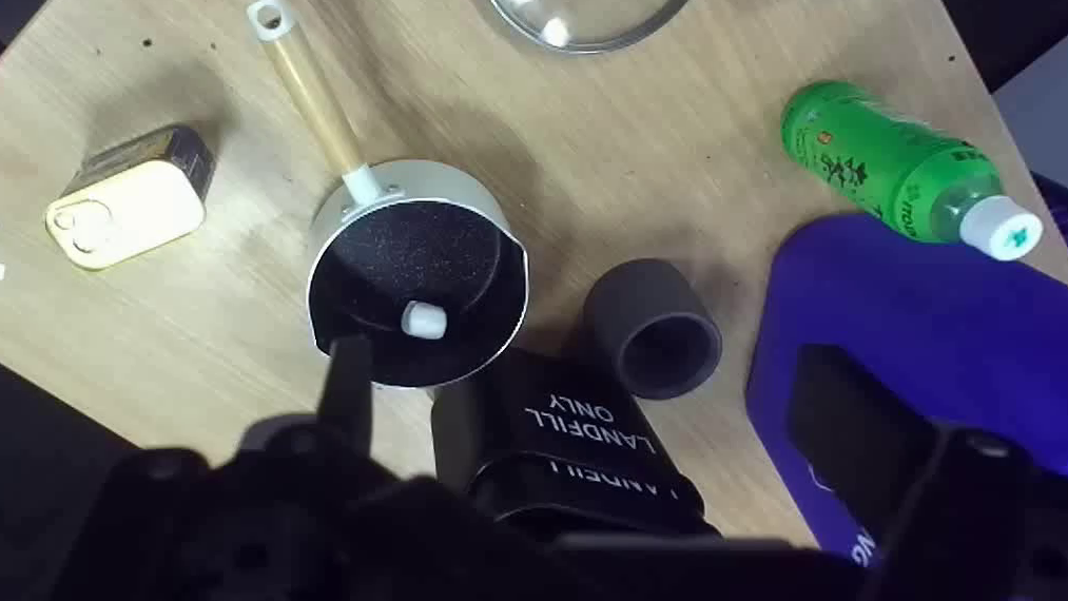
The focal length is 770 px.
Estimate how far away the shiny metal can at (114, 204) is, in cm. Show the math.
Actual size ≈ 11.8 cm
Opposite edges: (48, 232), (214, 165)
Size in the image = √((214 - 48)² + (232 - 165)²) = 179 px
Distance from the camera = focal length · actual size / size in the image = 770 · 11.8 / 179 = 50.8 cm
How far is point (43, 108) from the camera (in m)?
0.555
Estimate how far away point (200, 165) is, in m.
0.546
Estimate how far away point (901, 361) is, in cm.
51.2
